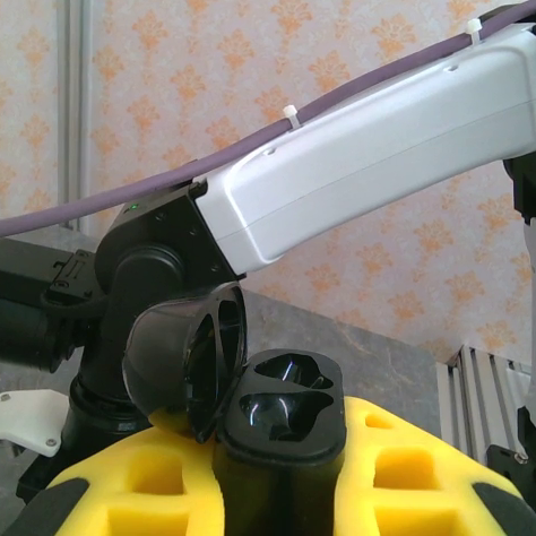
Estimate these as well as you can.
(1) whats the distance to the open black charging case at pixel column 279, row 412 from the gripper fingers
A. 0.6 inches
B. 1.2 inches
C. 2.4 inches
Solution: A
